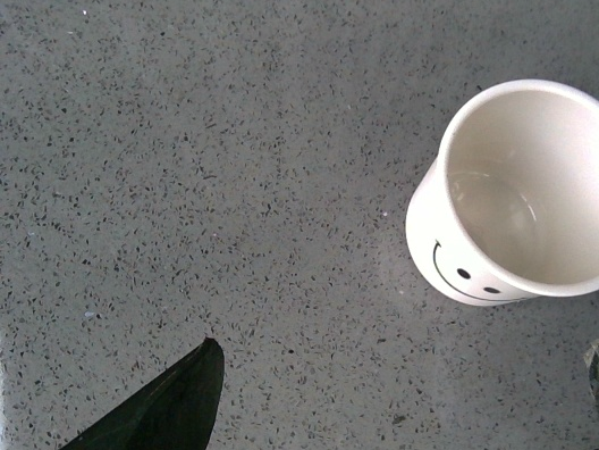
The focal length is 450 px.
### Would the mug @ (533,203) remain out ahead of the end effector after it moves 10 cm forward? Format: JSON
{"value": true}

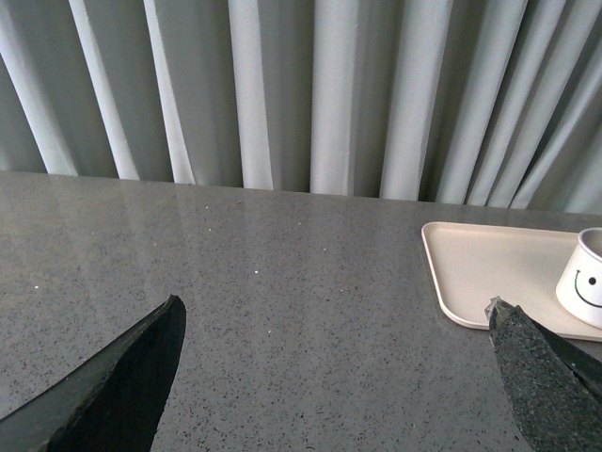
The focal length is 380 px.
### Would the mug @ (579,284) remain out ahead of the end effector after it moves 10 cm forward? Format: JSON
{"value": true}

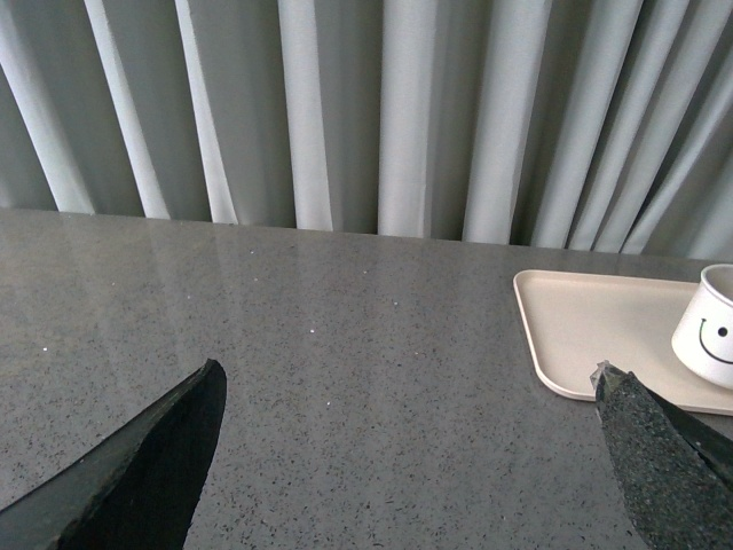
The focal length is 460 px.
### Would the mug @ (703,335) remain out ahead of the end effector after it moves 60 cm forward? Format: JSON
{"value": false}

